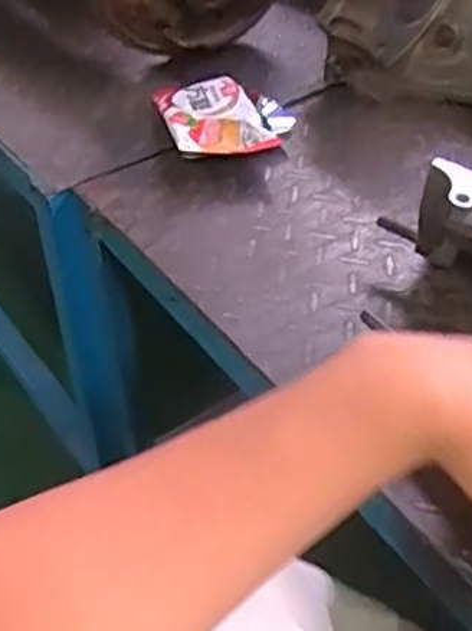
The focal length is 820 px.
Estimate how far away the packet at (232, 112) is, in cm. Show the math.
Edges: (174, 145), (295, 118)
True size ≈ 11.8 cm
Apparent size = √((295 − 174)² + (145 − 118)²) = 124 px
Depth = focal length × true size ÷ apparent size = 820 × 11.8 ÷ 124 = 78.0 cm
